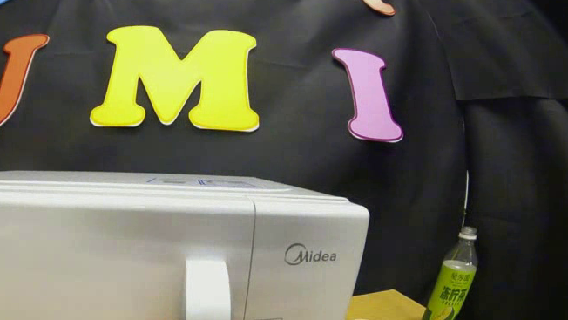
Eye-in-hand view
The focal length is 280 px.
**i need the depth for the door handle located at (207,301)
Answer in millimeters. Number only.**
93

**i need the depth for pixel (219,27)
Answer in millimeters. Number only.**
570

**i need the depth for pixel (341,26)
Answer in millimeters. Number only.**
685

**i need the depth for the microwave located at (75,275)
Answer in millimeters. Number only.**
87

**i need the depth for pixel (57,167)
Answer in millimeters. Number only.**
391

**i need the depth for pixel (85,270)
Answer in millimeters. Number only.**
90

